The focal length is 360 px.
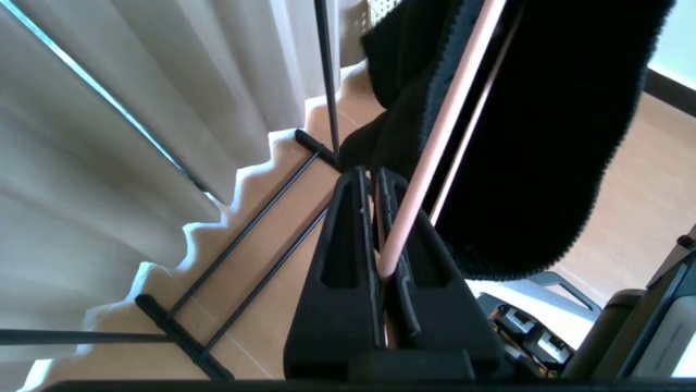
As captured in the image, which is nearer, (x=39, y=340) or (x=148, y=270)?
(x=39, y=340)

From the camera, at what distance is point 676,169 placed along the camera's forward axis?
1.21m

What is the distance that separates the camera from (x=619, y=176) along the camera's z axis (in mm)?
1210

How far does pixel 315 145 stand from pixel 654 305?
109.5cm

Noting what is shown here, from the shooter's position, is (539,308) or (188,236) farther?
(188,236)

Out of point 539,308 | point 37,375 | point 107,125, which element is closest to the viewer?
point 107,125

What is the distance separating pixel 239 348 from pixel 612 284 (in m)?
1.15

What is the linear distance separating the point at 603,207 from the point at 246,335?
1226mm

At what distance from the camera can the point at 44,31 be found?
1.659ft

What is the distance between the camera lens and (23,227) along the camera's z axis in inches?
27.74

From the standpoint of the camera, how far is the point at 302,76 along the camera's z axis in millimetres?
1225

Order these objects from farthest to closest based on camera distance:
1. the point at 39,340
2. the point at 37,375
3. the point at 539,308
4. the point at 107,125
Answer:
1. the point at 37,375
2. the point at 539,308
3. the point at 107,125
4. the point at 39,340

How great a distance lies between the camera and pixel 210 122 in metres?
0.96

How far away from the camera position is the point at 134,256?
1.00 meters

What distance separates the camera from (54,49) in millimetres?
536

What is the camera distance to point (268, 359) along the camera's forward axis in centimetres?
103.7

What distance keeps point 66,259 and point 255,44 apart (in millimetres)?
697

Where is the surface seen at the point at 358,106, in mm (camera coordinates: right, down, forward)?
(55, -352, 1367)

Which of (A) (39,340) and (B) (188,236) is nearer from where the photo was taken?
(A) (39,340)

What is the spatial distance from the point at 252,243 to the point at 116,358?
52.5 centimetres

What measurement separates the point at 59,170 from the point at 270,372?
2.422ft

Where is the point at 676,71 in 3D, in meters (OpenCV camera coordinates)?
(1.176, -0.445, 1.237)

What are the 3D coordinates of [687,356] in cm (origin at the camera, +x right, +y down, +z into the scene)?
(23.8, 11.0, 24.3)
